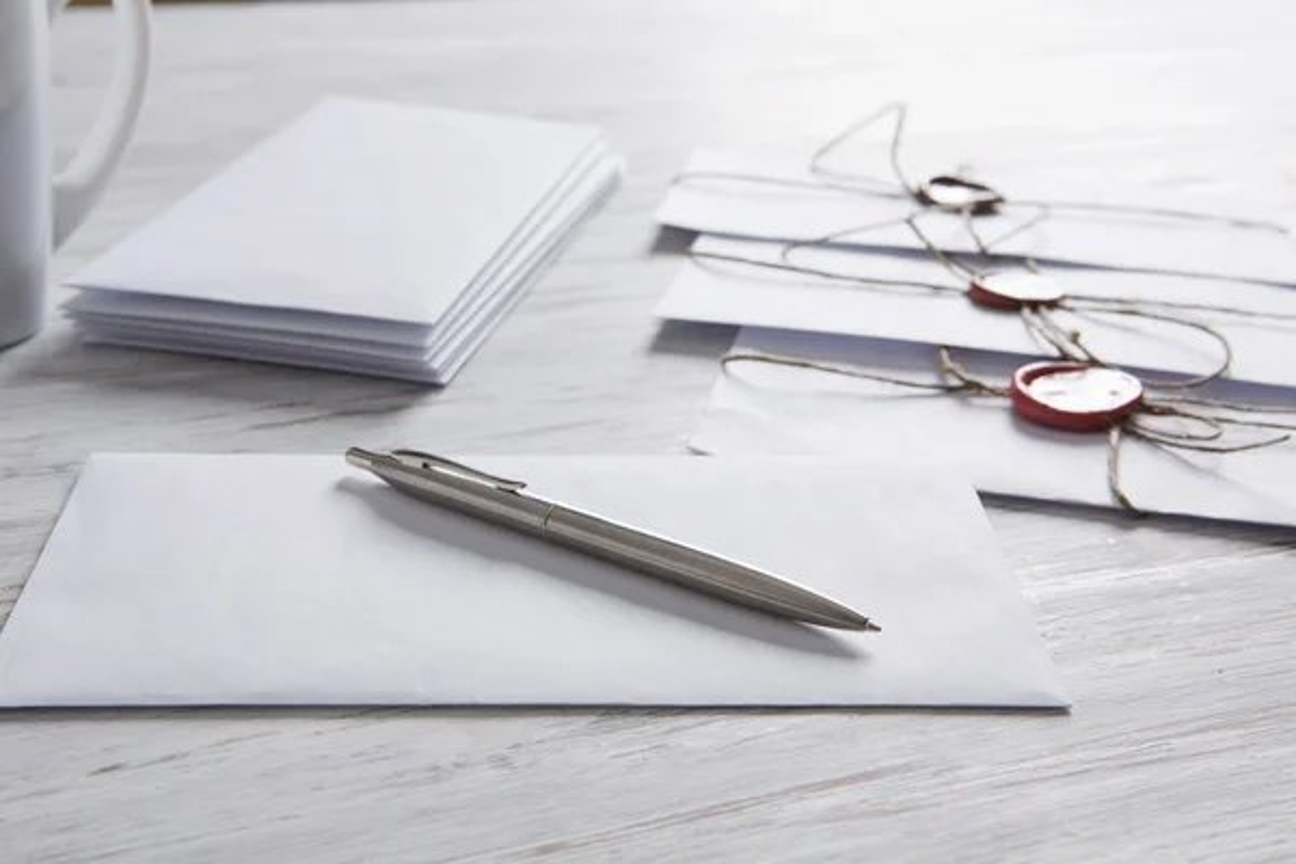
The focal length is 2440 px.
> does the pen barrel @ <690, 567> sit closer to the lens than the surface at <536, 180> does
Yes
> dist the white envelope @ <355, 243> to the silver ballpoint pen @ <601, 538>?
17.2 cm
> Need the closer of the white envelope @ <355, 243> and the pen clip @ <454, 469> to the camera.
The pen clip
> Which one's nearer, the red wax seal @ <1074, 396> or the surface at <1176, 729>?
The surface at <1176, 729>
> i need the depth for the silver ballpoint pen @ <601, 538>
54.6 cm
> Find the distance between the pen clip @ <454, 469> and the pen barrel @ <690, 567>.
6.9 cm
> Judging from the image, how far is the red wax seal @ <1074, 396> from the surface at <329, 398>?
19.2 cm
